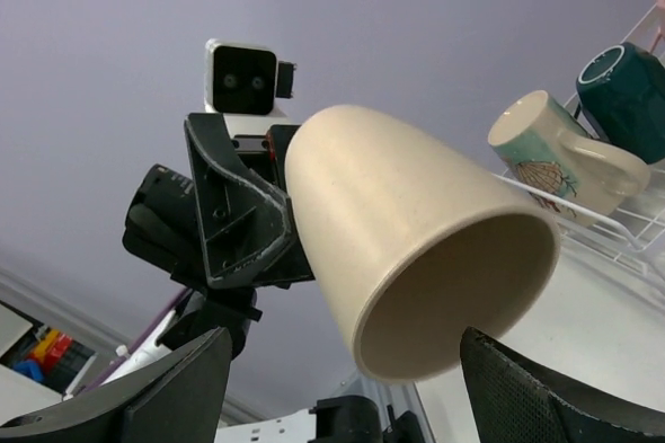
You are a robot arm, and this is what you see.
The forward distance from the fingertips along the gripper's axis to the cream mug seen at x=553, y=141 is 0.30 metres.
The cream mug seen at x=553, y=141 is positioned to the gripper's right.
